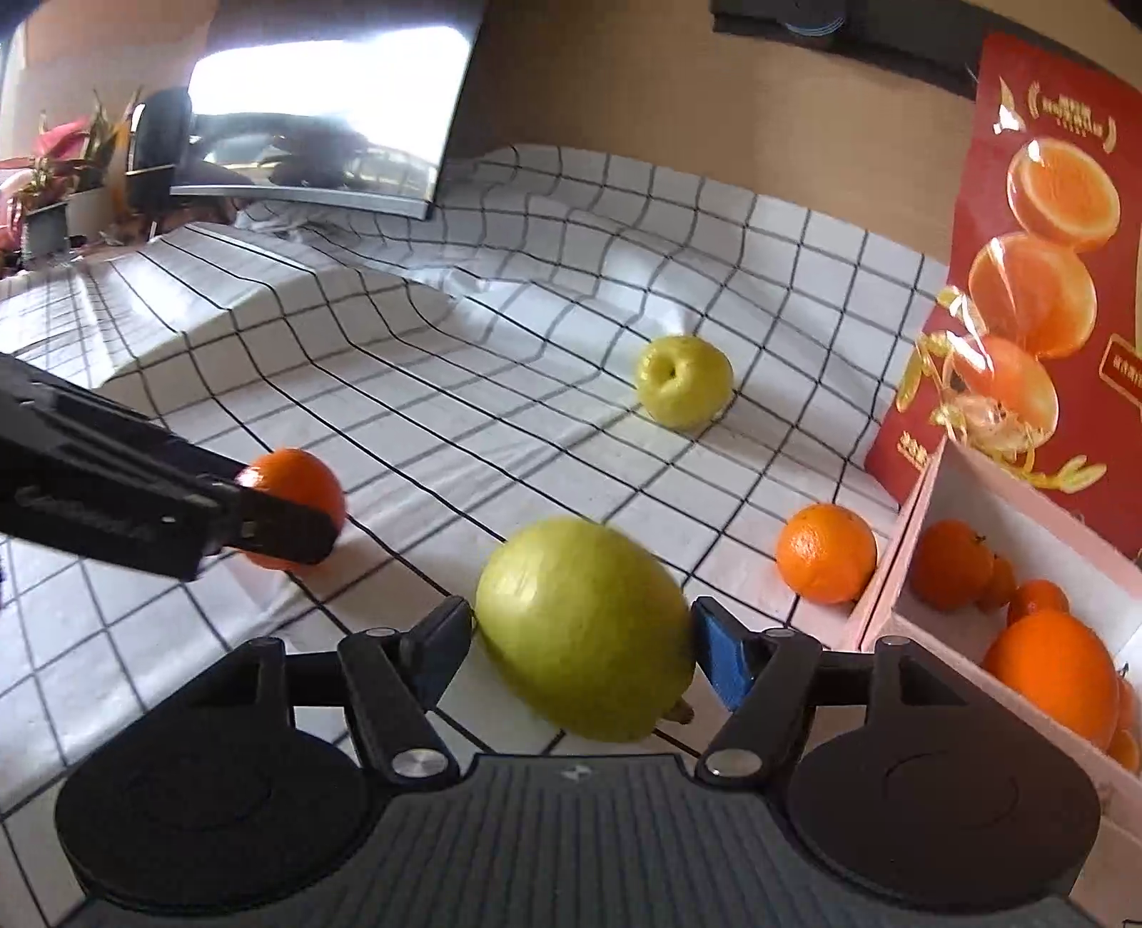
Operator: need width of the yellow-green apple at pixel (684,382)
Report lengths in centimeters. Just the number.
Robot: 6.2
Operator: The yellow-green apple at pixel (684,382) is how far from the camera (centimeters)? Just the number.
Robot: 30.6
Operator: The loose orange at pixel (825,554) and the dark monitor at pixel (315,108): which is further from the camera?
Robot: dark monitor
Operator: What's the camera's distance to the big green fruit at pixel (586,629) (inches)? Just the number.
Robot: 4.3
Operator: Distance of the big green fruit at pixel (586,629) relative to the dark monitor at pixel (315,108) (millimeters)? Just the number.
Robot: 588
